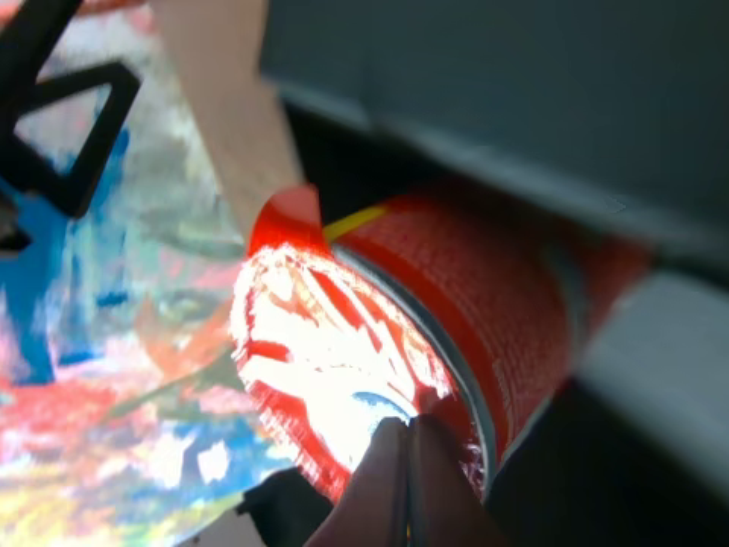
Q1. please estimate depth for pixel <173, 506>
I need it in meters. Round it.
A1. Looks like 1.46 m.

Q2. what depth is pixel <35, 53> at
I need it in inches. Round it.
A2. I'd say 6 in.

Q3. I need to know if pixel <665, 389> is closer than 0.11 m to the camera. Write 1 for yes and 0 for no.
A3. 0

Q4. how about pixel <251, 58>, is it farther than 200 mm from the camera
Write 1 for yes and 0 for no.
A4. 1

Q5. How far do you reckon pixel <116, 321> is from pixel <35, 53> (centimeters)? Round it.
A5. It's about 112 cm.

